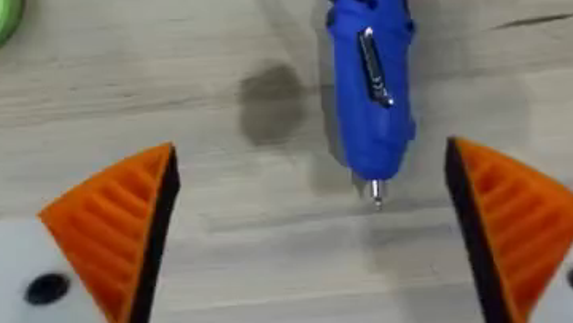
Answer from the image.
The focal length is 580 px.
I'd like the distance from the camera to the screwdriver at <366, 16>. 13.5 inches
How far would I have to move to get from the surface at <341, 172> to the screwdriver at <366, 16> in a straight line? 4.5 inches
Quick one: depth of the surface at <526, 80>? 15.3 inches
Checking: how far is the surface at <553, 96> from my camera right now? 15.4 inches
Tell me the distance between the surface at <526, 80> and the surface at <206, 304>. 10.8 inches
Taking depth into account, what's the distance between the surface at <553, 96> and the surface at <70, 19>? 13.0 inches
What's the length of the vector from the surface at <201, 263> to the surface at <449, 288>? 7.1 inches
